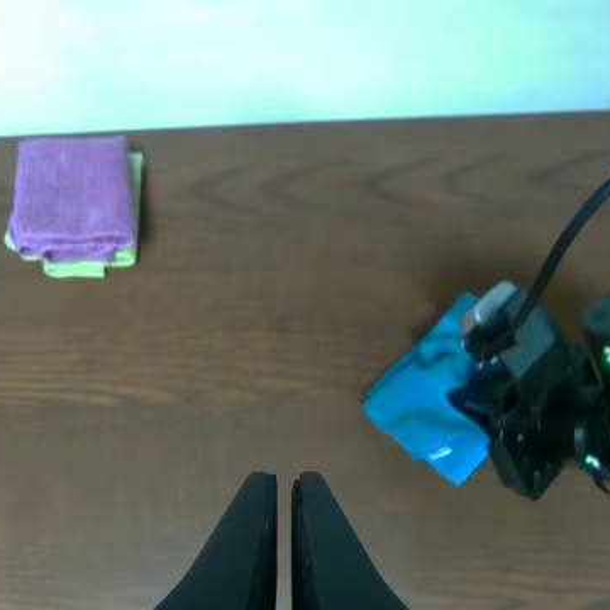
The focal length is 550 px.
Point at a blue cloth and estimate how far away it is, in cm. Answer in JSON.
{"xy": [409, 409], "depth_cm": 46.8}
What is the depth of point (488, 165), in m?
0.643
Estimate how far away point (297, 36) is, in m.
0.620
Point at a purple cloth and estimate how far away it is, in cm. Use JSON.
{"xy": [70, 221], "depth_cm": 54.0}
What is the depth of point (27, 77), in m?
0.666
